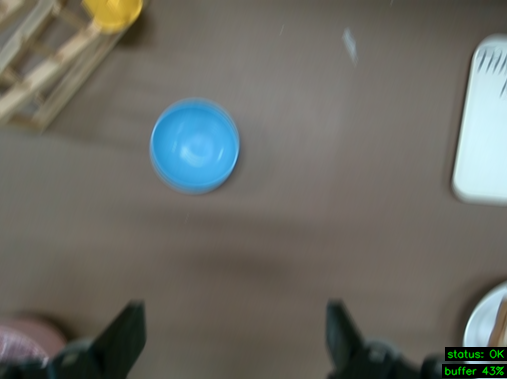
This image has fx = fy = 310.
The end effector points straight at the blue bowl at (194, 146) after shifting 9.1 cm to the left and 10.9 cm up.
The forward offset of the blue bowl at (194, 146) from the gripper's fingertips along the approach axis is 34.9 cm.
